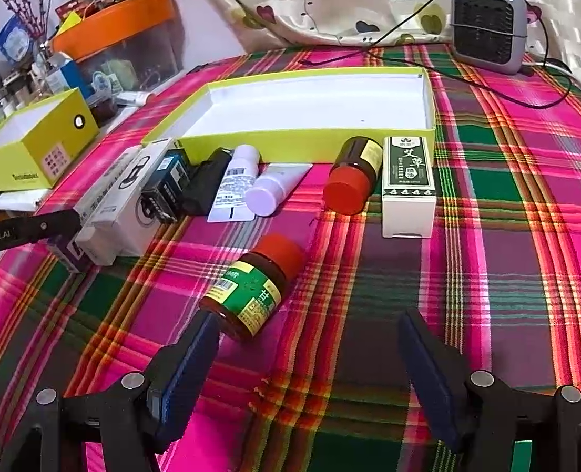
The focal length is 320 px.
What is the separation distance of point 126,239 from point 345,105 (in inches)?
9.92

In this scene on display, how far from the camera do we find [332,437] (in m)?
0.120

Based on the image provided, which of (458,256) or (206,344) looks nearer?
(206,344)

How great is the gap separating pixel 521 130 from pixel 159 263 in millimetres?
343

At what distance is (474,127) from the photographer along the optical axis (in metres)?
0.259

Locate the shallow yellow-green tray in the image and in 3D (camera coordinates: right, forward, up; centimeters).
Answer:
(313, 131), at (1.7, 23.8, 8.0)

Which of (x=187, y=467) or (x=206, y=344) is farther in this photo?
(x=187, y=467)

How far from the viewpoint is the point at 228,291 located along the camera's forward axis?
149 mm

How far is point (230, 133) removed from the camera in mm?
260

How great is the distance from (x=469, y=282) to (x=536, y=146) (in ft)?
0.578

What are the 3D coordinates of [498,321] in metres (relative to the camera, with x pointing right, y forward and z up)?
(0.106, 0.137, -0.045)

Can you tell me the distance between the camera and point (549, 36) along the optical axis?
1.182ft

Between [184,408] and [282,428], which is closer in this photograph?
[184,408]

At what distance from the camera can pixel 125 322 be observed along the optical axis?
0.189m

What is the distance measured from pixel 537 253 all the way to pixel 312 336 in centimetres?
14.4

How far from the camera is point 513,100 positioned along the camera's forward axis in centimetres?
28.5

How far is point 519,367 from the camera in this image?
0.117 m

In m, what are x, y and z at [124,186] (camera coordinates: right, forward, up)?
(-0.130, 0.229, 0.038)

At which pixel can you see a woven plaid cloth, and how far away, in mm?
(550,236), 160 mm
